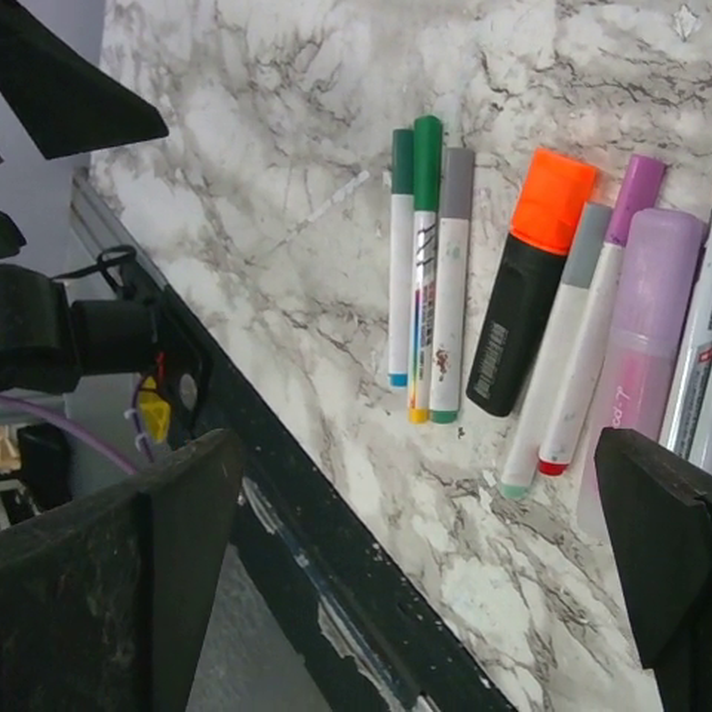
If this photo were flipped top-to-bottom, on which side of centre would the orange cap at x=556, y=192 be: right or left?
right
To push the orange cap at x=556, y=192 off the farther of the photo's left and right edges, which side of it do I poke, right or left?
right
